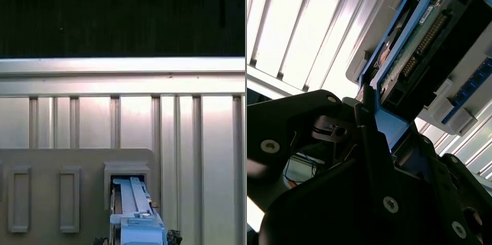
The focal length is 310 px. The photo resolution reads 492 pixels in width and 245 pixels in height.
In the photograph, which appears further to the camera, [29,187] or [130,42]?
[130,42]

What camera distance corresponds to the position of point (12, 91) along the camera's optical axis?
0.984ft

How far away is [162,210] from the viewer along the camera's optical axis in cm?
30.3

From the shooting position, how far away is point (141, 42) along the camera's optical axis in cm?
110.5

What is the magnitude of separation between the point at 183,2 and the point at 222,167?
0.937 metres

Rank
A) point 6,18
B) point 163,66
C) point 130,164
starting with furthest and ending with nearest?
point 6,18
point 163,66
point 130,164

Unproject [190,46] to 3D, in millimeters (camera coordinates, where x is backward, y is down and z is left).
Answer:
(-1112, -267, -241)

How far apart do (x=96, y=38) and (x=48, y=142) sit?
861mm

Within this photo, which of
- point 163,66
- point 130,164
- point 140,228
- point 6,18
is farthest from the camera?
point 6,18

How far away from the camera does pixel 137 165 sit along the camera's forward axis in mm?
280

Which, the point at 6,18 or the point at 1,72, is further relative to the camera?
the point at 6,18

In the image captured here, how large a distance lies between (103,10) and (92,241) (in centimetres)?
95.6

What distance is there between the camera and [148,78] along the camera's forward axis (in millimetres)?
305

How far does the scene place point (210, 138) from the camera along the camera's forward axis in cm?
30.7

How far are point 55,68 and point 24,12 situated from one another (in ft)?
2.974

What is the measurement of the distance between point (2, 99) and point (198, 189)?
0.208 metres

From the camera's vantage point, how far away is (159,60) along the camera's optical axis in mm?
305

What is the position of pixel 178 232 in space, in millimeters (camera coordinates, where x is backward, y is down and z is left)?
(-304, 106, -54)

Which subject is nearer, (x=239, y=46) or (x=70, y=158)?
(x=70, y=158)

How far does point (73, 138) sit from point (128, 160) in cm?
5.7

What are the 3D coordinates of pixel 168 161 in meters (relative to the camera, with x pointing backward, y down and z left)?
(-0.305, 0.038, -0.044)

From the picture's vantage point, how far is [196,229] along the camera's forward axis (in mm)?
306

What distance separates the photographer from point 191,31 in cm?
111.1
